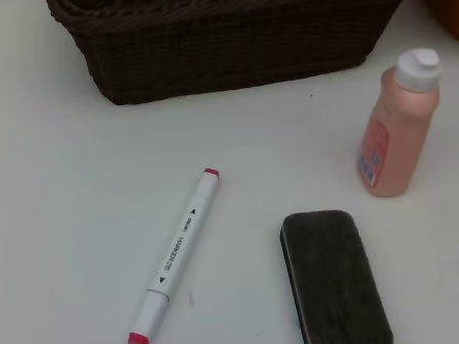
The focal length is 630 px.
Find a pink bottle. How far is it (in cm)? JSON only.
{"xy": [400, 121], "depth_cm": 42.4}
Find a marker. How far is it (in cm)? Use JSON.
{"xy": [163, 286], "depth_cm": 43.5}
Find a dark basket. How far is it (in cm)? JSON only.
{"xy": [158, 34], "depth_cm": 48.5}
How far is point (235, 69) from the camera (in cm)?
54.0
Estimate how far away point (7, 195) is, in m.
0.499
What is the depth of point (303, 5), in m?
0.488
